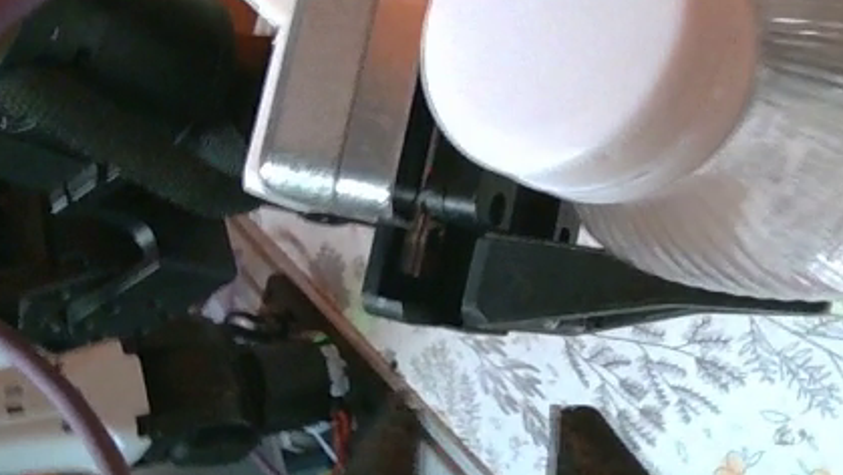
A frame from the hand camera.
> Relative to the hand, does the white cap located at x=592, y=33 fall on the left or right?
right
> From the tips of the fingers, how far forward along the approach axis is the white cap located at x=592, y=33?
1.8 centimetres
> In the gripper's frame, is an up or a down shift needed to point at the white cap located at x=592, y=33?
up
